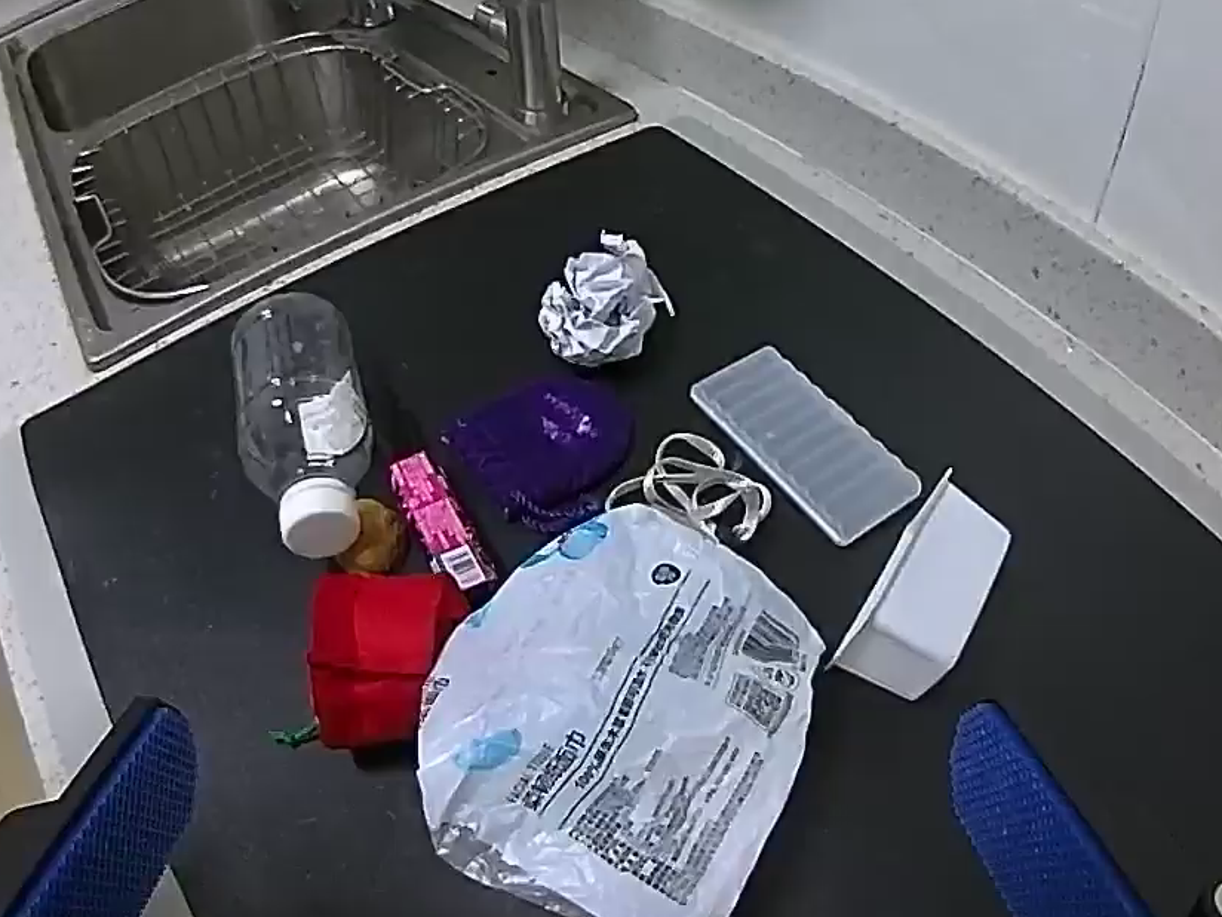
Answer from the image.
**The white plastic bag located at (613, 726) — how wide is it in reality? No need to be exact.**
12 cm

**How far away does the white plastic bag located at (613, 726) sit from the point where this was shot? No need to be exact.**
26 cm

